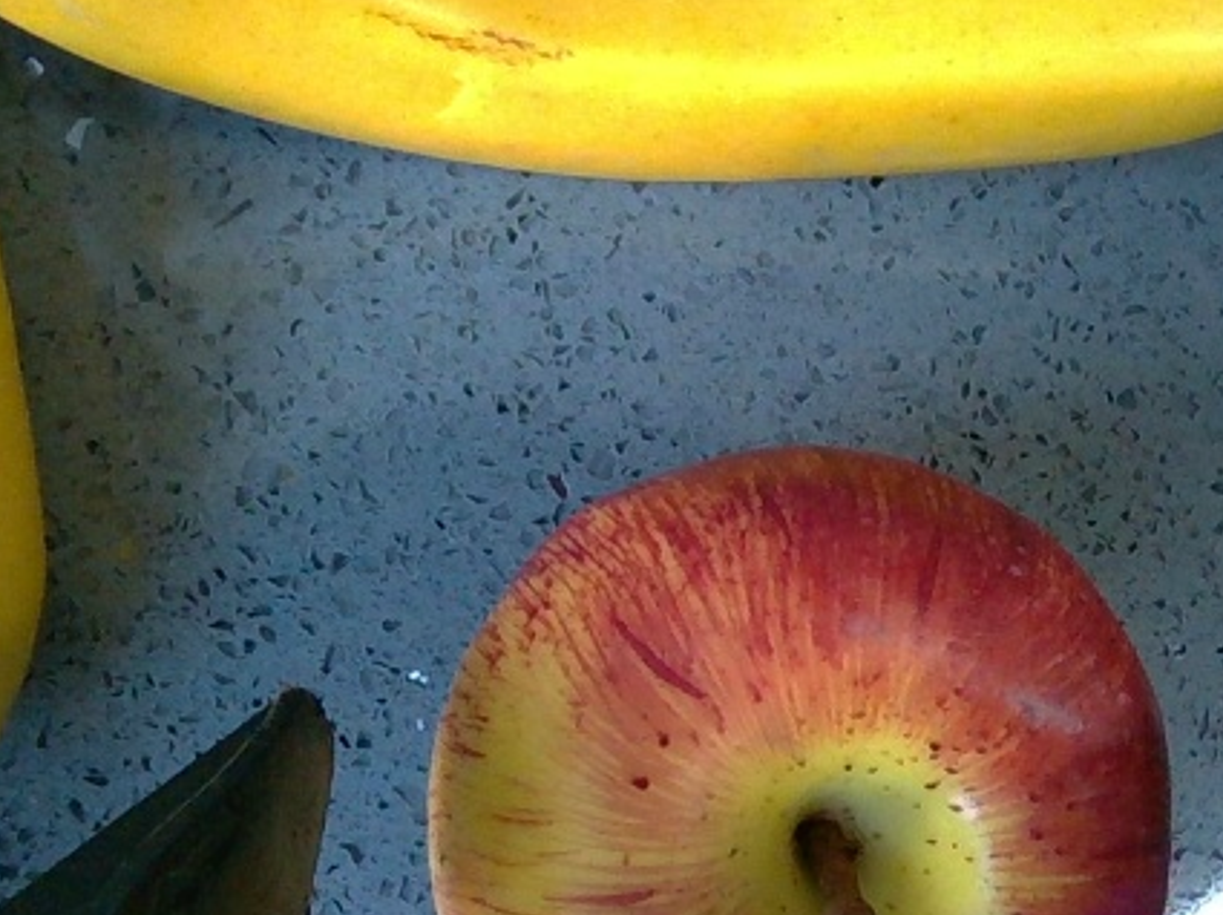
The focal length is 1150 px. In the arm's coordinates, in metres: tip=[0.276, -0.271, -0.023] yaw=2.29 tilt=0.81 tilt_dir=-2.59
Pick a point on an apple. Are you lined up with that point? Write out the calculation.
Apple: pixel (801, 798)
Going straight down, the gripper lands at: (779, 732)
Offset right in the image: about 0.002 m
Offset up in the image: about -0.006 m
Image right, in the arm's axes = (cos(yaw), sin(yaw)) = (cos(2.29), sin(2.29)) = (-0.659, 0.752)
Image up, in the arm's axes = (-sin(yaw), cos(yaw)) = (-0.752, -0.659)
Move = offset right * image right + offset up * image up = 0.002 * (-0.659, 0.752) + (-0.006) * (-0.752, -0.659) = (0.003, 0.005) m
Target = tip + move = (0.276, -0.271) + (0.003, 0.005) = (0.279, -0.266) m
Length of the move = sqrt(0.003^2 + 0.005^2) = 0.006 m
Lined up (within 0.02 m)? 0.006 < 0.02, so yes
